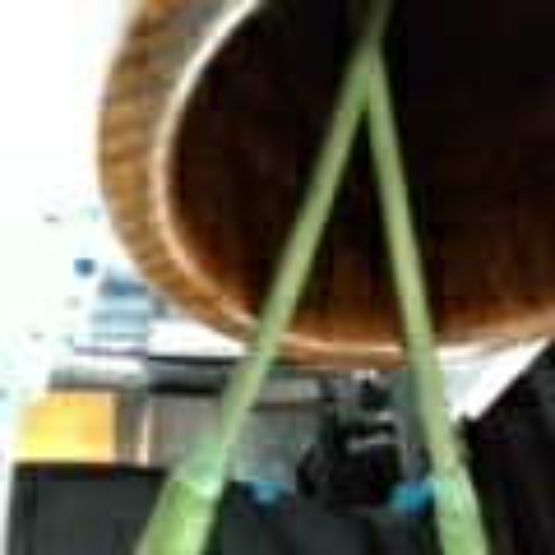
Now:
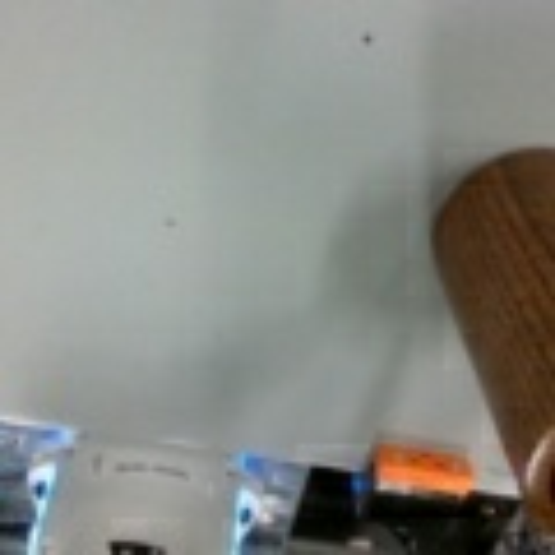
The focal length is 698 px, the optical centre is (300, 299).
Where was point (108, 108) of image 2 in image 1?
out of view
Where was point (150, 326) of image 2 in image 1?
out of view
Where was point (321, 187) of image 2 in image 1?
out of view
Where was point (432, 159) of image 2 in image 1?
out of view
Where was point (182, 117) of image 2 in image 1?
out of view
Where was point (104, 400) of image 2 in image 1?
out of view
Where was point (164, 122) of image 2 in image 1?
out of view
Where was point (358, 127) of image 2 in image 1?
out of view
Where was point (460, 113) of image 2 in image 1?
out of view
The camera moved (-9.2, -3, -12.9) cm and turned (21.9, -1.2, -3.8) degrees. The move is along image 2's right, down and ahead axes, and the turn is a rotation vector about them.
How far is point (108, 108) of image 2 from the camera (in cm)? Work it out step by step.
Same point in image 1: out of view, so can't triangulate
Depth ≈ 30.3 cm
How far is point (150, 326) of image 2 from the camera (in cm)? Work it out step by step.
Same point in image 1: out of view, so can't triangulate
Depth ≈ 36.7 cm
